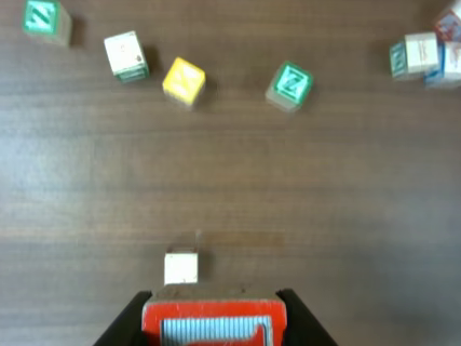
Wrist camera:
The vector from the yellow cube at column 186, row 78 to the neighbour cube at column 123, row 47 has a length of 6.2 cm.
Measured across, the yellow cube at column 186, row 78 comes to 3.2 cm.
Side to side, the width of the neighbour cube at column 123, row 47 is about 3.1 cm.
The image puts the yellow cube at column 186, row 78 at a depth of 31.4 cm.
